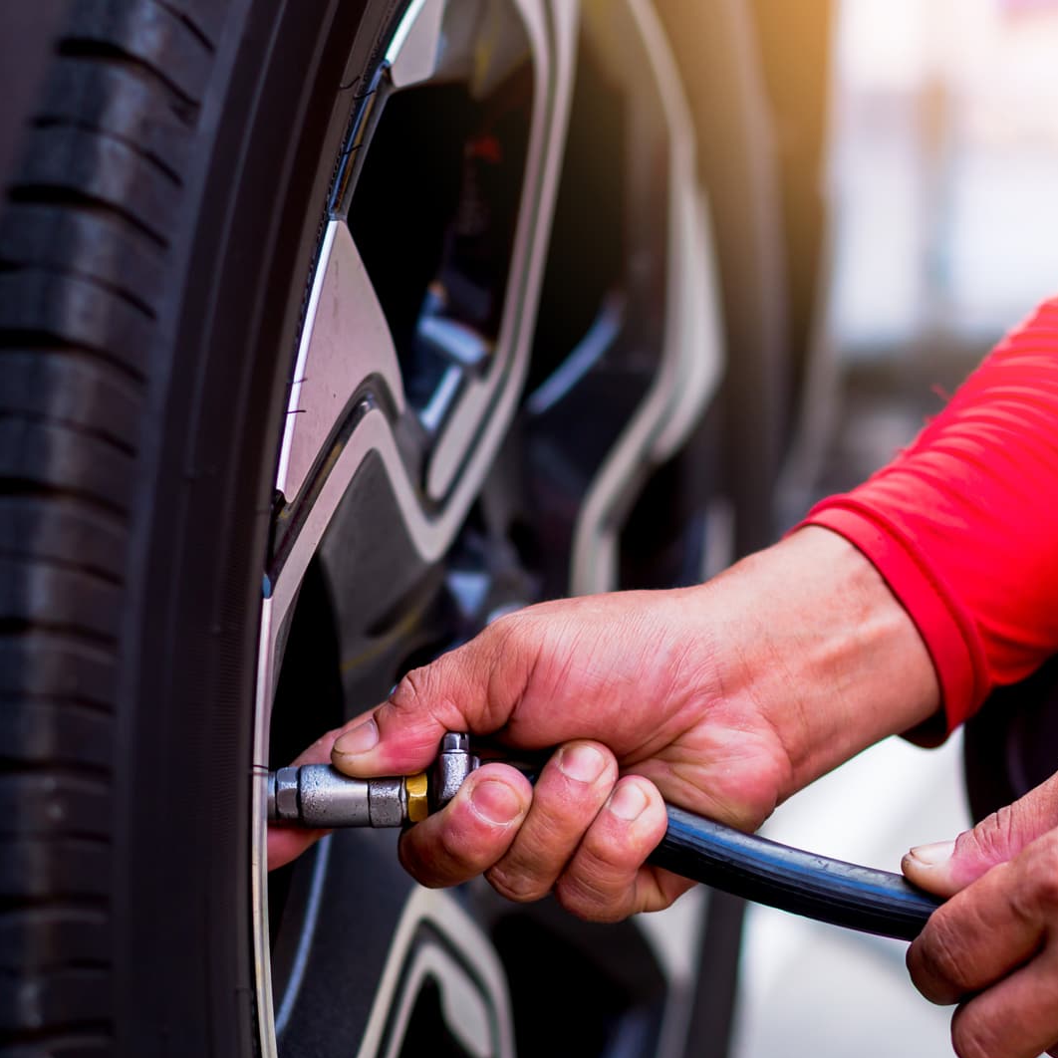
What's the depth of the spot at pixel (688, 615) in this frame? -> 989 mm.
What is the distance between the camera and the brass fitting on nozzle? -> 892 mm.
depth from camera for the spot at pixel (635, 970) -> 1258 mm.
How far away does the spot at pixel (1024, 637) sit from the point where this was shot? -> 1030 mm.
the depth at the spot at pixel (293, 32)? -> 795 mm.
